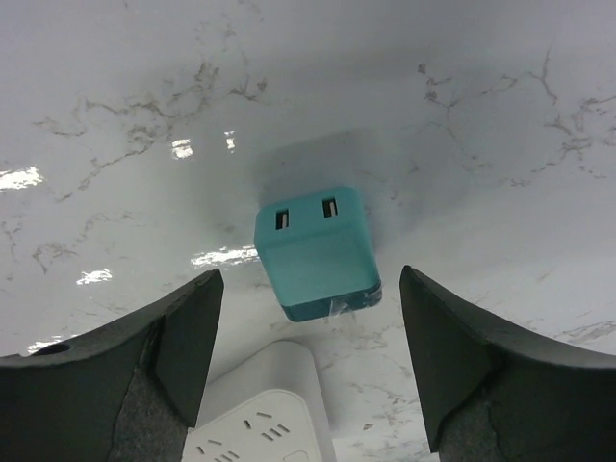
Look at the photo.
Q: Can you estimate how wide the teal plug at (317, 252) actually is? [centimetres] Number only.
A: 3.9
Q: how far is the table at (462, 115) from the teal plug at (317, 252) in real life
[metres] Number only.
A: 0.070
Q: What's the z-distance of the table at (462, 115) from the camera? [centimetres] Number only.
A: 13.1
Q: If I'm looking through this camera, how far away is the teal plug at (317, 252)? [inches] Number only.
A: 5.2
